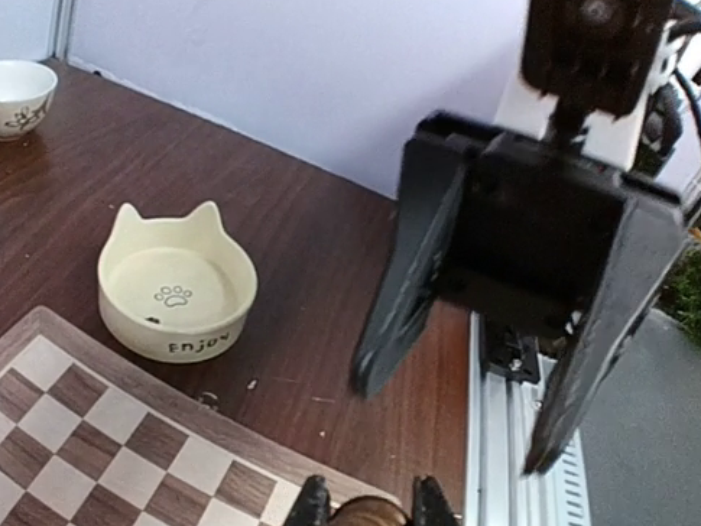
- depth check: the cream cat-shaped bowl at <177, 283> beyond pixel <693, 165>?
- No.
- When you look at this photo, can you tell me which of the two, pixel <603, 390> or pixel <106, 282>, is positioned farther away from the camera that took it? Use a full sentence.
- Measured from the camera, the farther of pixel <603, 390> and pixel <106, 282> is pixel <603, 390>.
- Distance of the cream cat-shaped bowl at <177, 283> relative to pixel <415, 427> in meters? Use a full sentence.
- Measured point to point, pixel <415, 427> and the cream cat-shaped bowl at <177, 283> are 0.229 m apart.
- Along the viewing direction, how far away is pixel <171, 31> in meters? Use a full sentence.
- The camera sees pixel <171, 31> at a depth of 0.641 m.
- distance camera pixel <415, 427>
(in meters) Use a full sentence.
- Judging by eye, pixel <415, 427> is 0.379 m from the camera.
